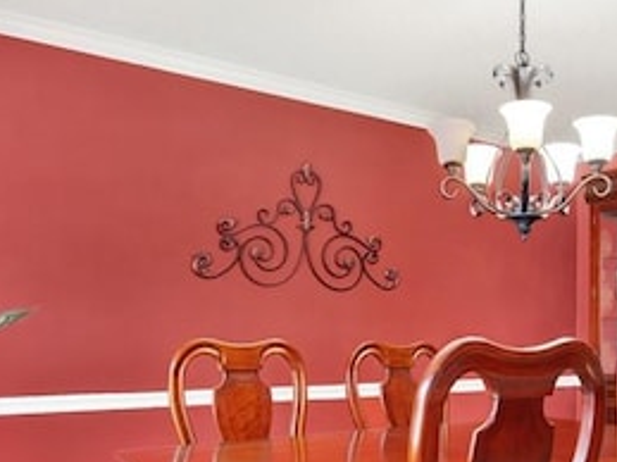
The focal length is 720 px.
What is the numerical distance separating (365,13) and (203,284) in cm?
136

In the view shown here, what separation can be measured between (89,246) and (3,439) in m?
0.82

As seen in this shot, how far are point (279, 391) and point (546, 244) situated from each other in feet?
6.57

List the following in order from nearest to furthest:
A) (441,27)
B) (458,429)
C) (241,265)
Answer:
(458,429), (441,27), (241,265)

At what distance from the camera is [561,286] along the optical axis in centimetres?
442

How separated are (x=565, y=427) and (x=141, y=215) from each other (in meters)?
1.97

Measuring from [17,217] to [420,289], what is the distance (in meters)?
1.91

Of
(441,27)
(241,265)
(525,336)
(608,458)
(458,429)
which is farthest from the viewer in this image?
(525,336)

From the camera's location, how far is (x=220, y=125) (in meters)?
3.51

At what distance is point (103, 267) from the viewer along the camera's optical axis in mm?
3212

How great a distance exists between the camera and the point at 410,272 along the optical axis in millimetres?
3886

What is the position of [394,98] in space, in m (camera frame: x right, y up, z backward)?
(0.46, 0.66, -3.82)

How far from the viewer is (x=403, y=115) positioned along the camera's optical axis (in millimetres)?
3933

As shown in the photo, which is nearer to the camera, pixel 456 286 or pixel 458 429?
pixel 458 429

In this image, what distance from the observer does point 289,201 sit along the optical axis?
3.60 metres

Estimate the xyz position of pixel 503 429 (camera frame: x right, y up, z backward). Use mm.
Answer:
(355, -361, -1244)

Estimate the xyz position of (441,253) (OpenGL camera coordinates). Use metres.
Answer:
(0.76, -0.13, -4.00)

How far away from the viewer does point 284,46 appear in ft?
10.7

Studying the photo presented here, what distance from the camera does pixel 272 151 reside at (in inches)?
142

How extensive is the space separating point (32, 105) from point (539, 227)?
2.78 m

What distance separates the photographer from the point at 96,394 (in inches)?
122

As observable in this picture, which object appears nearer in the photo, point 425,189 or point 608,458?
point 608,458

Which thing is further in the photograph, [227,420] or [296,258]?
[296,258]
